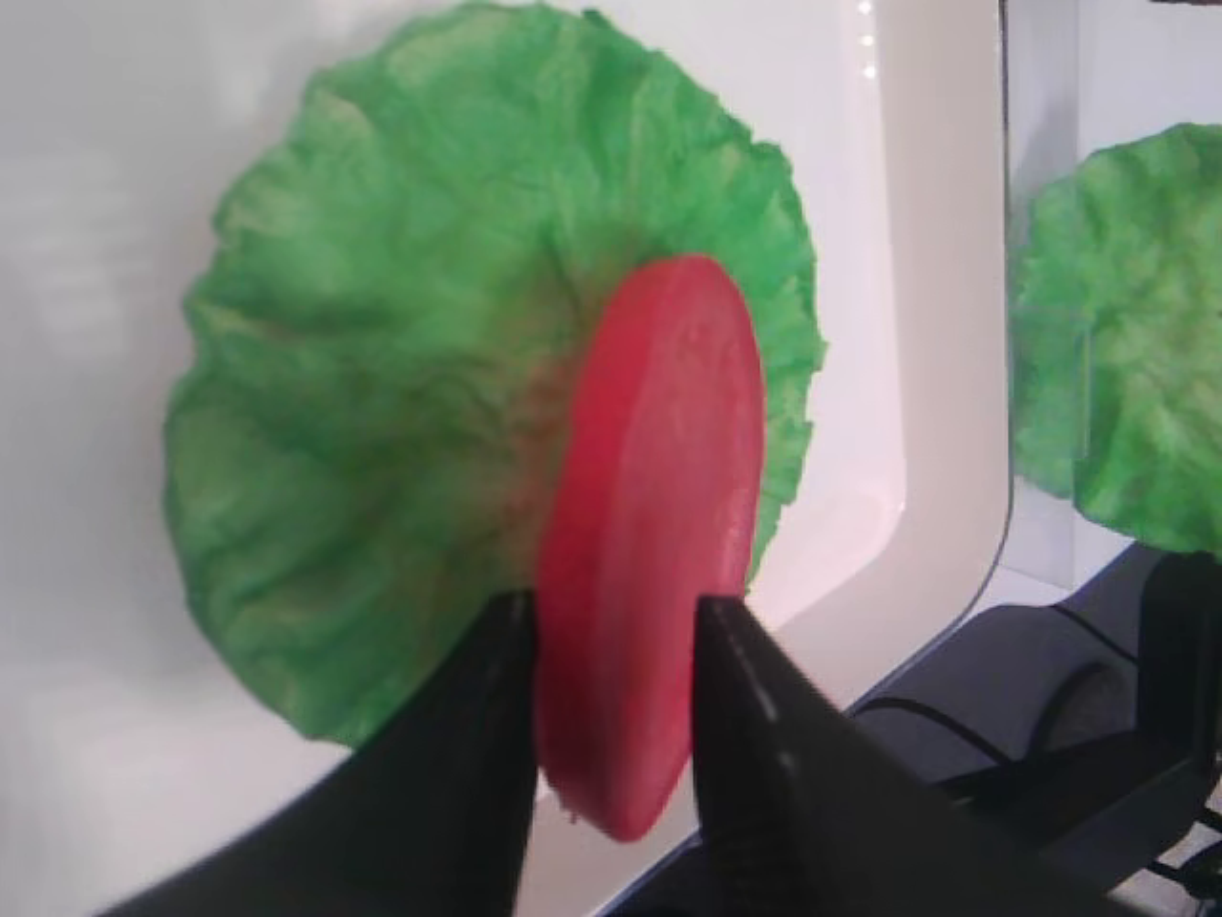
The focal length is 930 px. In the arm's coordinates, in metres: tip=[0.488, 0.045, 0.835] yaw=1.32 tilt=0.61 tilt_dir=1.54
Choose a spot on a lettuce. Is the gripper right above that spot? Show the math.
Lettuce: pixel (384, 383)
Where the gripper would land: (621, 631)
Error right in the picture ≈ -0.018 m
Error up in the picture ≈ 0.030 m
Picture right, in the arm's axes = (cos(yaw), sin(yaw)) = (cos(1.32), sin(1.32)) = (0.248, 0.969)
Picture up, in the arm's axes = (-sin(yaw), cos(yaw)) = (-0.969, 0.248)
Move = error right · picture right + error up · picture up = -0.018 · (0.248, 0.969) + 0.030 · (-0.969, 0.248) = (-0.034, -0.010) m
Target = tip + move = (0.488, 0.045) + (-0.034, -0.010) = (0.454, 0.035) m
Distance to move = √((-0.034)² + (-0.010)²) = 0.035 m
Lined up (within 0.02 m)? 0.035 ≥ 0.02, so no
